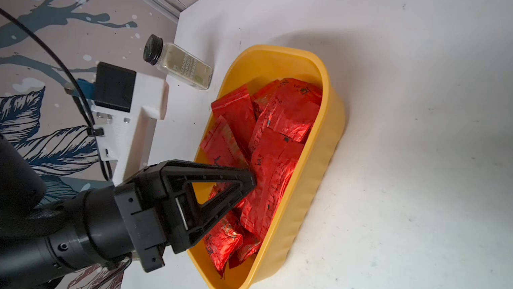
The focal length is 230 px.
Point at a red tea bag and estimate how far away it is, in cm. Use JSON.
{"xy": [276, 154], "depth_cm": 21.0}
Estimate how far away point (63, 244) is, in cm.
16.9
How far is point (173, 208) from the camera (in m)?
0.184
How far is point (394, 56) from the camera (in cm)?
22.4
